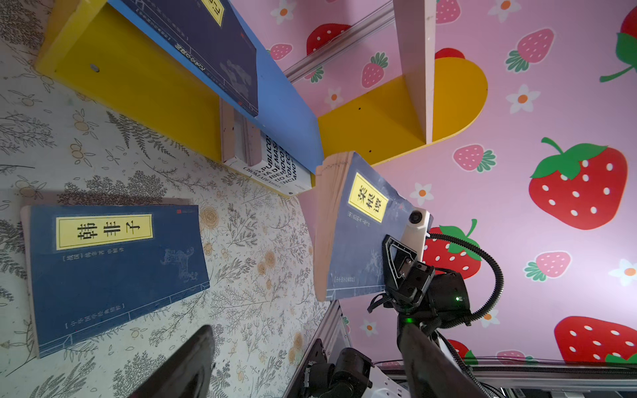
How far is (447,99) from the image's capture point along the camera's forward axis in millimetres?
503

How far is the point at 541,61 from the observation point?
52.3 centimetres

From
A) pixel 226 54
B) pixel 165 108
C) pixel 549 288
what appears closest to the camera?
pixel 226 54

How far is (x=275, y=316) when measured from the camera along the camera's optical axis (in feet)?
1.632

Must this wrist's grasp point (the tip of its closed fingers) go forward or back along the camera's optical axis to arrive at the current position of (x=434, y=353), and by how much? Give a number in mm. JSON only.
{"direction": "back", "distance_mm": 19}

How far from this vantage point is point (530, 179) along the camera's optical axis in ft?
1.834

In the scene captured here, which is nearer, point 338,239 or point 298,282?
point 338,239

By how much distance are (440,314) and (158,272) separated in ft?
1.330

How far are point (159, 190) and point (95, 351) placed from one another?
7.74 inches

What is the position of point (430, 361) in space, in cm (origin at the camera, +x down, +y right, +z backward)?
(4.7, 4.0, -7.4)

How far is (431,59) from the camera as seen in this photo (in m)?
0.308

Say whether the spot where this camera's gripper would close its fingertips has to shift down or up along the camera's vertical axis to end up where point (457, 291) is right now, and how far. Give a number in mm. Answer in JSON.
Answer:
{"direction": "down", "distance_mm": 60}

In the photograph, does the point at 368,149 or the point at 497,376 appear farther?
the point at 497,376

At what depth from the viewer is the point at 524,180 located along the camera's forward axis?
564mm

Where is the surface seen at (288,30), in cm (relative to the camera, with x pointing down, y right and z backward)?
(-43.5, -5.4, -57.9)

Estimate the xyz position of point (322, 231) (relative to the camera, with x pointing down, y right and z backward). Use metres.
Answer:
(0.018, 0.011, -0.197)

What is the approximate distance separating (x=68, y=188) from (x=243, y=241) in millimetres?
270

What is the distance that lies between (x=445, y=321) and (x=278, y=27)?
0.688 m

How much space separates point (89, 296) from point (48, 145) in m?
0.161

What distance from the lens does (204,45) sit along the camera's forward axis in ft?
0.902

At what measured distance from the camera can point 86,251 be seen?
233 mm

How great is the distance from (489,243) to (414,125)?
0.378 meters

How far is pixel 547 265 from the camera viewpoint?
573mm

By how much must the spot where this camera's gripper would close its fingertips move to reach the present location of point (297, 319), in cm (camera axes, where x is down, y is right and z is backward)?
(21.0, -2.8, -47.3)

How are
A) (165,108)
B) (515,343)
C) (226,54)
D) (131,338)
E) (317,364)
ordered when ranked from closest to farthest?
(131,338)
(226,54)
(165,108)
(317,364)
(515,343)

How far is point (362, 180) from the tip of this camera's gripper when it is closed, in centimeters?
14.9

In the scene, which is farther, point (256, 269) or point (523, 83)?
point (523, 83)
